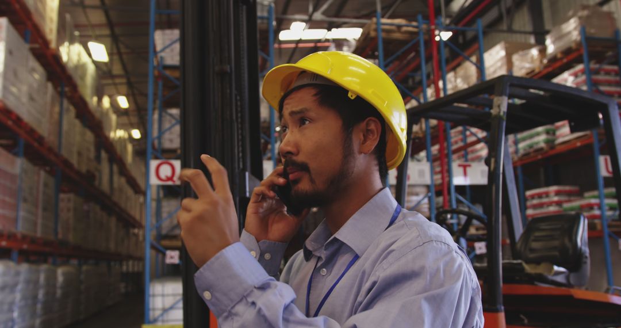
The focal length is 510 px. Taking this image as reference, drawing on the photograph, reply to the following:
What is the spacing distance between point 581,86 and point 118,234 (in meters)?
12.4

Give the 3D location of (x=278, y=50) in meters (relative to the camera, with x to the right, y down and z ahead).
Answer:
(-1.00, -3.54, 15.95)

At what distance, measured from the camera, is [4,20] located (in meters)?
5.29

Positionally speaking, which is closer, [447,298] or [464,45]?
[447,298]

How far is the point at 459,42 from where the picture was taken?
1498 cm

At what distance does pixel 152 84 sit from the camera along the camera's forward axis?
7.31 metres

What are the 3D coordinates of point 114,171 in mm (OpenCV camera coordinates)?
(-5327, 195, 13797)

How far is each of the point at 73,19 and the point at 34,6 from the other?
847cm

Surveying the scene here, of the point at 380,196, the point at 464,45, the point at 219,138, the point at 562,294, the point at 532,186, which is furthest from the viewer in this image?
the point at 464,45

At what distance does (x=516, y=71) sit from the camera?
920 cm

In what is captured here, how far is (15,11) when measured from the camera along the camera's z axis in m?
6.18

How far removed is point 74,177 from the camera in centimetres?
915

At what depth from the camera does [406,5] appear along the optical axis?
14383 millimetres

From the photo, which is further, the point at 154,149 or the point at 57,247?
the point at 154,149

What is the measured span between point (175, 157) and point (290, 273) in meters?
7.95

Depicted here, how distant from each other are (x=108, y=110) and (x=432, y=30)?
7752mm

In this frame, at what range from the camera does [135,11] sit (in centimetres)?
1370

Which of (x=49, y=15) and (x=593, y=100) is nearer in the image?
(x=593, y=100)

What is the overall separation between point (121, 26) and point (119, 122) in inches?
341

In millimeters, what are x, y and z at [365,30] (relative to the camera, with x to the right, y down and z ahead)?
(989, -2396, 9156)

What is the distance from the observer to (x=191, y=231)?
39.9 inches

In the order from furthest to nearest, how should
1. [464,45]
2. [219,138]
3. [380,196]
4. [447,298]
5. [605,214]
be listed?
[464,45] → [605,214] → [219,138] → [380,196] → [447,298]

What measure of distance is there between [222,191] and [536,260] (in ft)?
12.4
